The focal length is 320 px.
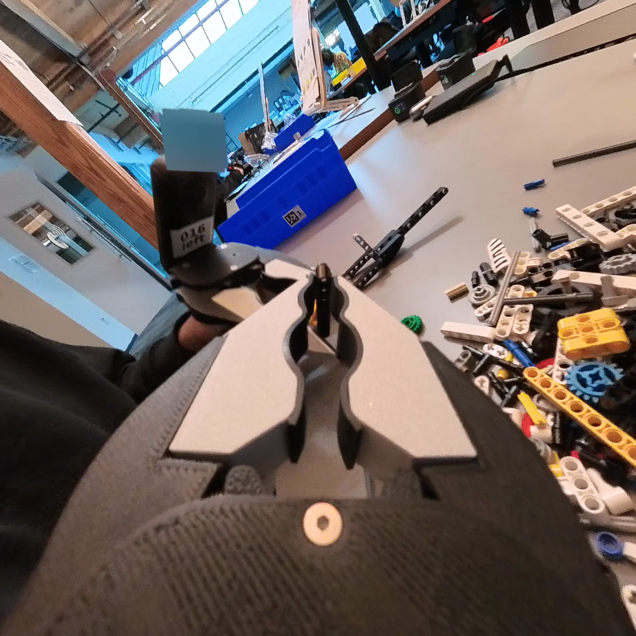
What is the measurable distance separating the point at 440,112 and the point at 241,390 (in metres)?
0.675

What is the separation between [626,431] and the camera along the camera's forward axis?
12.8cm

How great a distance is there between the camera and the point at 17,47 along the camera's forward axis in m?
3.818

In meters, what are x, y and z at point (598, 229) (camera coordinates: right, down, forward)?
(0.177, -0.057, 0.191)

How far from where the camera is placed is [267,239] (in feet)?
2.112

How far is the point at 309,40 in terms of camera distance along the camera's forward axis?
43.25 inches

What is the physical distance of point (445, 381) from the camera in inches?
3.18

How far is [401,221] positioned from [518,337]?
246mm

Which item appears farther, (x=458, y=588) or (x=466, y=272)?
(x=466, y=272)

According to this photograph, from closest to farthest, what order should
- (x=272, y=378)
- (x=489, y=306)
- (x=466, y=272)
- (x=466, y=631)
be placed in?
(x=466, y=631) < (x=272, y=378) < (x=489, y=306) < (x=466, y=272)

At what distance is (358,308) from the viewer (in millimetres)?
109

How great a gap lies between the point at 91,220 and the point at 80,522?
5.809 meters

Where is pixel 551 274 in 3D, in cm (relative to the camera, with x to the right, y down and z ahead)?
(15.3, -3.0, 20.1)

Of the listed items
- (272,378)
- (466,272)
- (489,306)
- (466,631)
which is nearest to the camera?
(466,631)

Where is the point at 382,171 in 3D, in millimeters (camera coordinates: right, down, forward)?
(121, -274, 568)

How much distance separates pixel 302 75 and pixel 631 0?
4.010ft

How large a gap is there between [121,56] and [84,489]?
6743mm

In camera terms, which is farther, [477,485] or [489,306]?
[489,306]

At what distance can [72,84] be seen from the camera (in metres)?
4.689

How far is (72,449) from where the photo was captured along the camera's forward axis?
0.833ft

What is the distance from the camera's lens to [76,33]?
4.319 metres

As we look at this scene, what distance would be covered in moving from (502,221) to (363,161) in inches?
19.91

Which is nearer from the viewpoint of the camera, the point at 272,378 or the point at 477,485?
the point at 477,485
